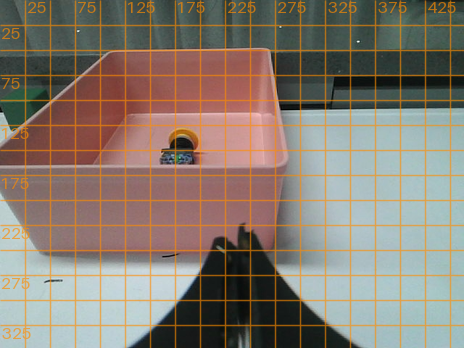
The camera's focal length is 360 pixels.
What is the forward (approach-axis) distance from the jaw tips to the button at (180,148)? 30.2 cm
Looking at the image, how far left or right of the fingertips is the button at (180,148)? Left 6.4 cm
